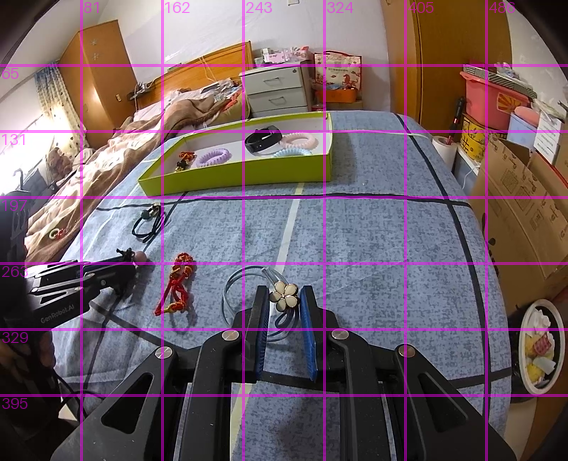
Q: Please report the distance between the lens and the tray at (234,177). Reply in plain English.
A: The tray at (234,177) lies at roughly 23.8 centimeters from the camera.
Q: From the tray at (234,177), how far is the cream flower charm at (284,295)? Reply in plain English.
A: A string stretched from the tray at (234,177) to the cream flower charm at (284,295) would measure 16.8 centimeters.
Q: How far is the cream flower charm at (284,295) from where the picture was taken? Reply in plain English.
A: In camera coordinates, the cream flower charm at (284,295) has a depth of 11.4 centimeters.
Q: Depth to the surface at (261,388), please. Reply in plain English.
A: From where the picture was taken, the surface at (261,388) is about 10.5 centimeters away.
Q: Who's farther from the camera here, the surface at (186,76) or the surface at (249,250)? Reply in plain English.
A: In terms of distance to the camera, between the surface at (186,76) and the surface at (249,250) the larger belongs to the surface at (186,76).
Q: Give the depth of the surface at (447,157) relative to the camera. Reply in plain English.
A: The surface at (447,157) lies at roughly 75.6 centimeters from the camera.
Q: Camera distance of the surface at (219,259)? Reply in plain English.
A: The camera depth at the surface at (219,259) is 17.9 centimeters.
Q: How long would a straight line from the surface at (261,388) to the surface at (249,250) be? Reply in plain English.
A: As the crow flies, the surface at (261,388) to the surface at (249,250) is 10.8 centimeters.
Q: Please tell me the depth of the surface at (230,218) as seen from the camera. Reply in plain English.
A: In this image, the depth of the surface at (230,218) is roughly 21.2 centimeters.
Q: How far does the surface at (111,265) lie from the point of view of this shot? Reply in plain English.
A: Relative to the camera, the surface at (111,265) sits at a depth of 15.4 centimeters.
